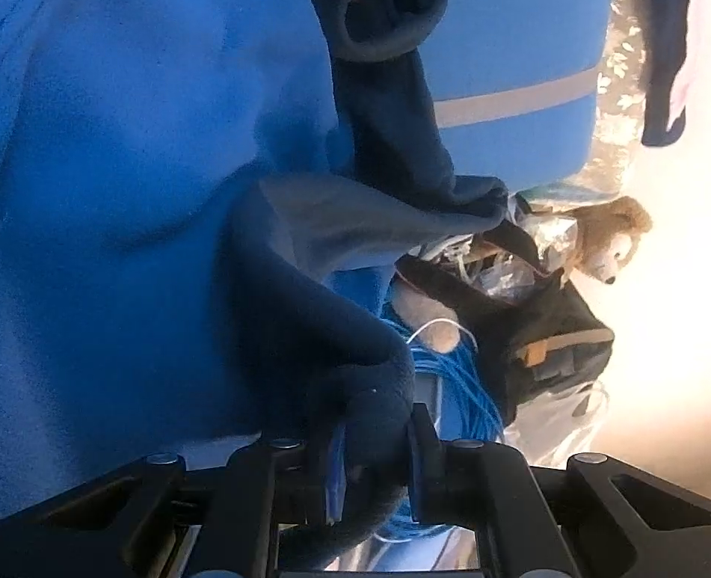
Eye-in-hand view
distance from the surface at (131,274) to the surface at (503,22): 0.507 m
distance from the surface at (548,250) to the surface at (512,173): 0.179 m
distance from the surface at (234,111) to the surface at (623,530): 0.229 m
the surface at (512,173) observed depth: 0.723 m
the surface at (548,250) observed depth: 0.842 m
